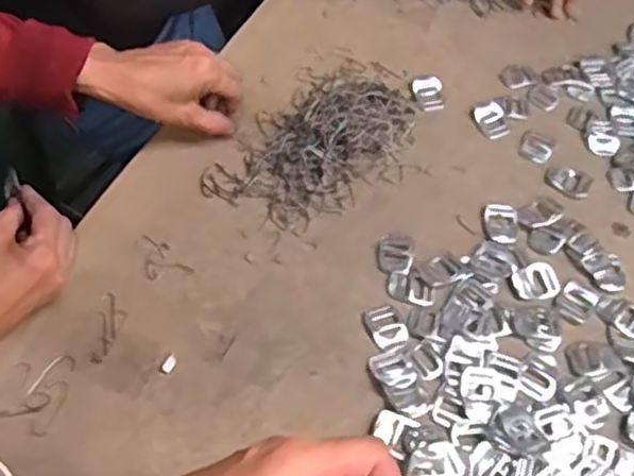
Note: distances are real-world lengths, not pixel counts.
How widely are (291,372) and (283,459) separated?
248mm

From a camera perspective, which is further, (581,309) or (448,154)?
(448,154)

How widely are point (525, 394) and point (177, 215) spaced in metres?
0.311

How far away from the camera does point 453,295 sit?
599 millimetres

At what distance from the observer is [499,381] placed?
55.4cm

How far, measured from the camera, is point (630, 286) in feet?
2.025

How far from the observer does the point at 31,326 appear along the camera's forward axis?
21.73 inches

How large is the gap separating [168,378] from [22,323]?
0.391 ft

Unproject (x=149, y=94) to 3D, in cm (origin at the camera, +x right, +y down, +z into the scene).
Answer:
(-13.7, -11.7, 60.2)

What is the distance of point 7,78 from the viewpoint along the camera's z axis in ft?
1.893

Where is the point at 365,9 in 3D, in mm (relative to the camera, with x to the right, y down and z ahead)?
(52, -245, 794)

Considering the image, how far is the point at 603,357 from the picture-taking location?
0.580m

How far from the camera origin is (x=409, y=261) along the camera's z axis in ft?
2.006

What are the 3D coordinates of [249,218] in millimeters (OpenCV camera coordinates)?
(-58, -17, 629)

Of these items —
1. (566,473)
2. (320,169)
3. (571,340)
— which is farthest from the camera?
(320,169)

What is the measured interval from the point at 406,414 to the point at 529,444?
0.087 metres

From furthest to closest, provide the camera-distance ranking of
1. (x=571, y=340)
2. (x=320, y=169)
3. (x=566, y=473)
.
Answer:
(x=320, y=169), (x=571, y=340), (x=566, y=473)

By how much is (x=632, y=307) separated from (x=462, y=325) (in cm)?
14.6

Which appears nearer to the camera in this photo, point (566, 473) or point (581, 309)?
point (566, 473)

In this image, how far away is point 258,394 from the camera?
54.2cm

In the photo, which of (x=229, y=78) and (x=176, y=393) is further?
(x=229, y=78)

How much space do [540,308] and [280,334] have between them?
0.211m

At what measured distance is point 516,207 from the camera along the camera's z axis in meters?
0.654
